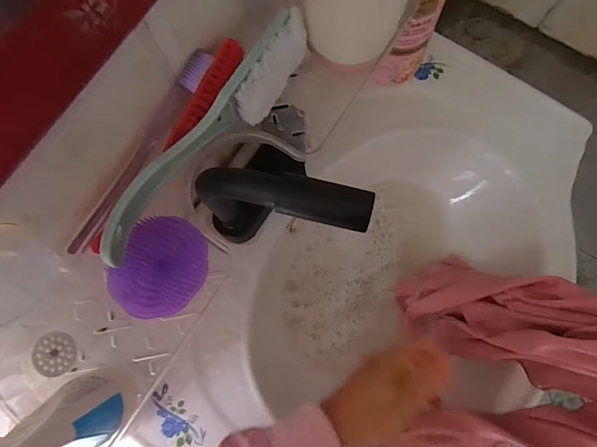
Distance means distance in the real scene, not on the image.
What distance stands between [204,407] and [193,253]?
0.778ft

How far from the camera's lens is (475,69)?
50.2cm

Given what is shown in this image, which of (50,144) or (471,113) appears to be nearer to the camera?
(50,144)

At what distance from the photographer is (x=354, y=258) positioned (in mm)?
538

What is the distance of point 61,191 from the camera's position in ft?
0.863

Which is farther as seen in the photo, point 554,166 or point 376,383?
point 554,166

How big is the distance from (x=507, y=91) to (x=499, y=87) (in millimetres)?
11

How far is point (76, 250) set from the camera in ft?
0.899

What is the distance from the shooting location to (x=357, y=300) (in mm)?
530

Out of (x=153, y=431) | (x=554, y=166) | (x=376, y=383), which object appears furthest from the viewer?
(x=554, y=166)

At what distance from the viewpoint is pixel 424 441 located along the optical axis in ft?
1.300

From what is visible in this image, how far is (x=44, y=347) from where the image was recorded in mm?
304

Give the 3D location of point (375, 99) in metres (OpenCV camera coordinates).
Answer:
(0.098, -0.158, 0.507)

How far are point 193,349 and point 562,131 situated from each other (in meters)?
0.509

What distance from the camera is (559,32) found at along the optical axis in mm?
1291

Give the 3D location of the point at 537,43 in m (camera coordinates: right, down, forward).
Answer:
(0.806, -0.607, 1.341)

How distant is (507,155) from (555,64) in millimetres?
1142

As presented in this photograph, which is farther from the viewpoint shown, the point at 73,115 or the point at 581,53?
the point at 581,53

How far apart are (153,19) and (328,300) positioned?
38.5cm

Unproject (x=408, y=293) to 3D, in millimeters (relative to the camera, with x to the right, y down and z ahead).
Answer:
(147, 94, 532)

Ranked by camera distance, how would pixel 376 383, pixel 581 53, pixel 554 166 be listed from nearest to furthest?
pixel 376 383 < pixel 554 166 < pixel 581 53

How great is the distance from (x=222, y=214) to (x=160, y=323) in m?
0.123

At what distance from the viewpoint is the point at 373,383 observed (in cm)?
34.4
